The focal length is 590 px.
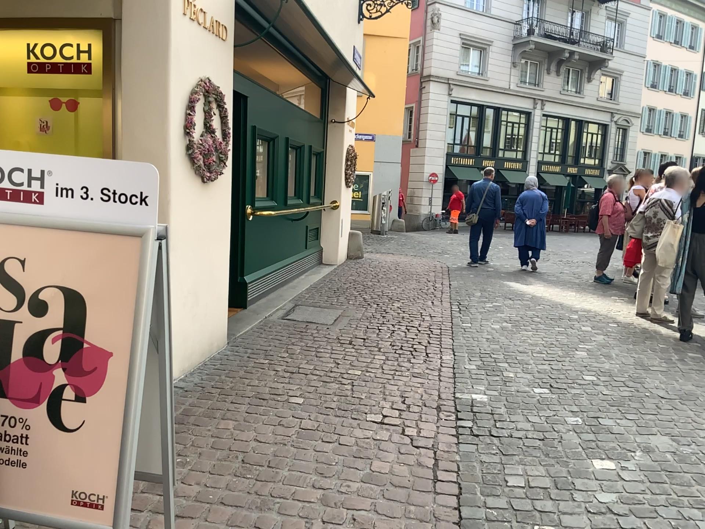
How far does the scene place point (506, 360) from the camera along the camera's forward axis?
4.56 m

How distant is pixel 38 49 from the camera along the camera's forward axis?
346cm

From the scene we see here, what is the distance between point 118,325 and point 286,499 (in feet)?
3.91

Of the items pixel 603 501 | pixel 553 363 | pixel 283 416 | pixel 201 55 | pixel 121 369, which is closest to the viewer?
pixel 121 369

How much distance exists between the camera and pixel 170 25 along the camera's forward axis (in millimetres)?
3336

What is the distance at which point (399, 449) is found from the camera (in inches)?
119

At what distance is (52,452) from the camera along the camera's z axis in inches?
66.9

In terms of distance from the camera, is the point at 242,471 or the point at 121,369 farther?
the point at 242,471

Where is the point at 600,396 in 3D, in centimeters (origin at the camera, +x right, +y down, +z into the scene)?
(164, 85, 378)

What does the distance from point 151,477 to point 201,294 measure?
2.05m

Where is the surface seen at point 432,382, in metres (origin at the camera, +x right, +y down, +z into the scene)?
(0.59, 0.81, 4.03)

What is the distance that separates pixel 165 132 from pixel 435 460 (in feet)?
7.64

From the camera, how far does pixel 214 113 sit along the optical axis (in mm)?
3887

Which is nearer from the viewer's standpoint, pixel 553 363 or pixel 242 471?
pixel 242 471

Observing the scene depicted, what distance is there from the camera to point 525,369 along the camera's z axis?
4.36 meters

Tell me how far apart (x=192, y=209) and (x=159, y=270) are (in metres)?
2.07

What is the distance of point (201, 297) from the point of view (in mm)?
3930

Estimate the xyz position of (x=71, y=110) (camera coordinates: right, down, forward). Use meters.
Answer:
(-1.76, -0.99, 3.74)

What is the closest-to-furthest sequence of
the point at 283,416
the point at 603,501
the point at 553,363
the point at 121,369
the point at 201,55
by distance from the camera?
the point at 121,369 → the point at 603,501 → the point at 283,416 → the point at 201,55 → the point at 553,363

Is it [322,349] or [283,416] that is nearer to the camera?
[283,416]

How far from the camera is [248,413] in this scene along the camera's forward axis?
10.8 feet

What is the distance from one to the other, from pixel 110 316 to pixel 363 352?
3.11 metres

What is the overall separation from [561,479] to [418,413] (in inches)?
37.9
